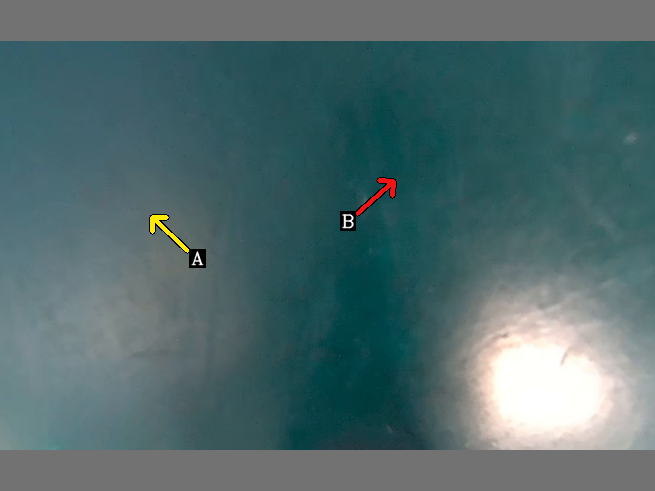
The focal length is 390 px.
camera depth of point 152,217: 73 millimeters
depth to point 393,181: 65 millimeters
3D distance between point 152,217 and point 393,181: 43 millimeters
